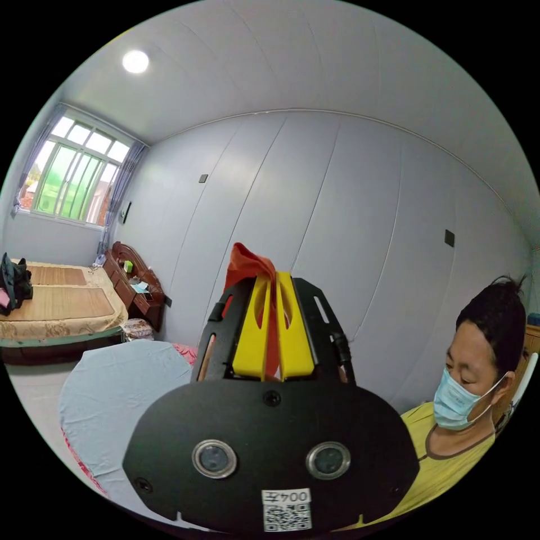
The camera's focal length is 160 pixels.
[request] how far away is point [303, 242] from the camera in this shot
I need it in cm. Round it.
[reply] Roughly 132 cm
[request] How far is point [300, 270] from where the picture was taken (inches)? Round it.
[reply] Roughly 52 in
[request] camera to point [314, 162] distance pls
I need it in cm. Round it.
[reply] Roughly 128 cm
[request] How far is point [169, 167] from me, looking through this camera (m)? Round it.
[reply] Roughly 2.05 m
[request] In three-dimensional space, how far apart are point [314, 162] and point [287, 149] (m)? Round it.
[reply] Roughly 0.38 m
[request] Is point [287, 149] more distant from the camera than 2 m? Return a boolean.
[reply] False
